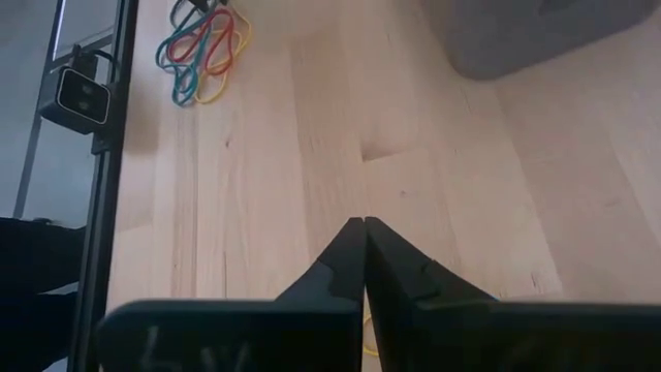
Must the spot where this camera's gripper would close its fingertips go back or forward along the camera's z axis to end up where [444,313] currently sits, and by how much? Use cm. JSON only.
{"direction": "back", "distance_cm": 5.7}

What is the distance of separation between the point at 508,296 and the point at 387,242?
0.435 feet

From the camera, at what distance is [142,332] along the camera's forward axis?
0.034m

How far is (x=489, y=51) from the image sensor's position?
0.731ft

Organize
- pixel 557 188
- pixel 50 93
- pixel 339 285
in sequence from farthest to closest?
pixel 50 93 > pixel 557 188 > pixel 339 285

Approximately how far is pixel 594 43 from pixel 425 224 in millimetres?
154

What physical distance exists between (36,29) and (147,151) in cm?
274.6

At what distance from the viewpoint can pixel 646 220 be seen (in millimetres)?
172

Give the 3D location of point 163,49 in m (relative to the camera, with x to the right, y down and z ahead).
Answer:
(-0.173, -0.143, 0.349)

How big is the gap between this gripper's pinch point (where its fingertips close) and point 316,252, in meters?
0.121

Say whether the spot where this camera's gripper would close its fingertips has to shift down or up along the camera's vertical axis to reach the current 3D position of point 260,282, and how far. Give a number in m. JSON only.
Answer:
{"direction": "down", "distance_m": 0.049}

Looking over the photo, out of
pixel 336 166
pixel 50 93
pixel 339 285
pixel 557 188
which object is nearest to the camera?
pixel 339 285

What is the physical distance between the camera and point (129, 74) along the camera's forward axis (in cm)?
35.7

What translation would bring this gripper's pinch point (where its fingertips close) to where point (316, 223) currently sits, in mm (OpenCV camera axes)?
(-19, 8, 123)

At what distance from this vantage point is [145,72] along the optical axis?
348 millimetres

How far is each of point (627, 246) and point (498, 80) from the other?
12.0 cm

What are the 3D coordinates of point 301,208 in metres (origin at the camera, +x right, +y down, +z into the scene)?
(-0.020, 0.016, 0.240)

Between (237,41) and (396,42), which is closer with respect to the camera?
(396,42)

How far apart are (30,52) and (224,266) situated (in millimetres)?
2772

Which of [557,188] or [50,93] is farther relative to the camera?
[50,93]

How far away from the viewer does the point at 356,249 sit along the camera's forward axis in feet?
0.272

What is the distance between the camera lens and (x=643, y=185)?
6.95 inches

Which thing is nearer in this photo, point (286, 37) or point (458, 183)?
point (458, 183)

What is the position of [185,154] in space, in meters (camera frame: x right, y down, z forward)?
(-0.126, -0.027, 0.293)

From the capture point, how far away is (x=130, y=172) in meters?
0.310

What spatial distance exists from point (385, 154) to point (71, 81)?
0.291 meters

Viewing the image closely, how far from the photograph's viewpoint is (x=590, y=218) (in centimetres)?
18.0
